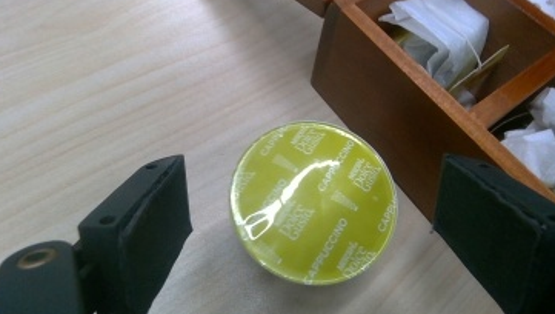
Prompt: Check which of the box at (383, 113) and the yellow-green coffee capsule at (312, 200) is farther from the camera.
Response: box

Prompt: Tell me by how much the spot at (23, 148) is farther from the camera than the spot at (54, 260). Give it in cm.
Response: 8.1

Prompt: Checking: how far is the spot at (53, 3) from the yellow-green coffee capsule at (312, 200) (cm)?
Response: 18.0

Prompt: Quick one: depth of the spot at (538, 214) (cm)?
Response: 6.2

